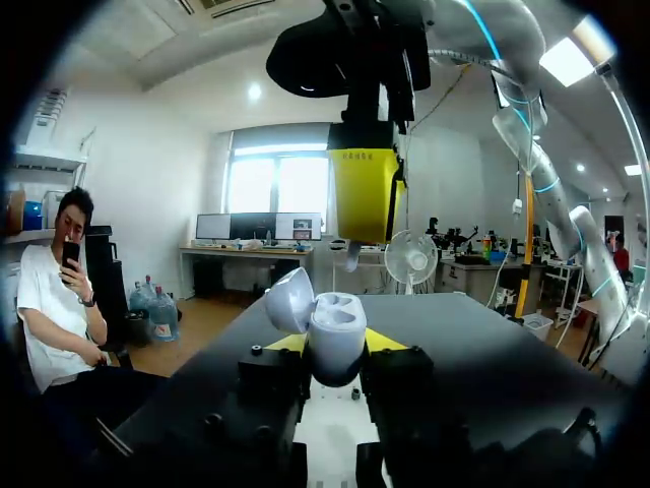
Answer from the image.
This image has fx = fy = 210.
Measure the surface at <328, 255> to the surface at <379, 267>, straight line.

Close to 0.663 m.

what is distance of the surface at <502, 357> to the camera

About 0.254 m.

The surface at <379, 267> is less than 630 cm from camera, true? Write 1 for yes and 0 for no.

1

